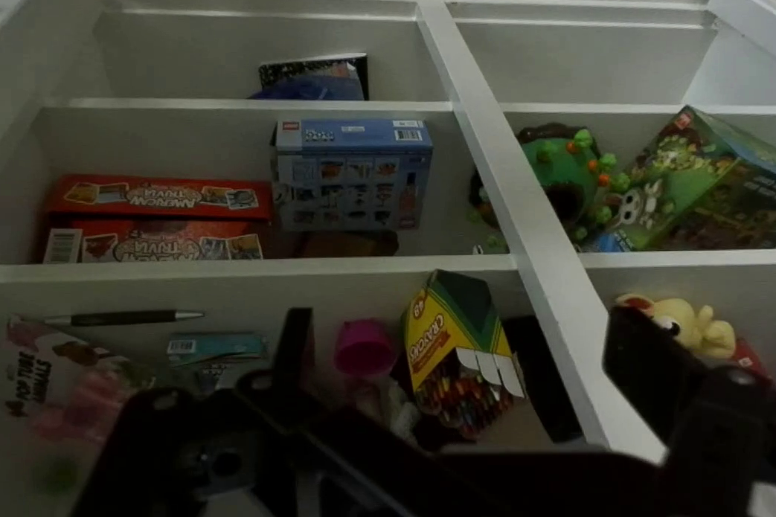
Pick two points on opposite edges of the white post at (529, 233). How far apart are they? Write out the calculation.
Real size ≈ 5.1 cm
Endpoints: (507, 243), (560, 221)
Size in pixels = sqrt((560 - 507)^2 + (243 - 221)^2) = 57 px
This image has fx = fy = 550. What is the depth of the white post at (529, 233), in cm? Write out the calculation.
Depth = focal length * real size / size in pixels = 550 * 5.1 / 57 = 49.2 cm
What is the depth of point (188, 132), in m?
0.679
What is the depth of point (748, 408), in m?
0.105
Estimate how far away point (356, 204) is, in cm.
70.5
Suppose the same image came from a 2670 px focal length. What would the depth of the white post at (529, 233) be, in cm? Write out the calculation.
Depth = focal length * real size / size in pixels = 2670 * 5.1 / 57 = 238.9 cm
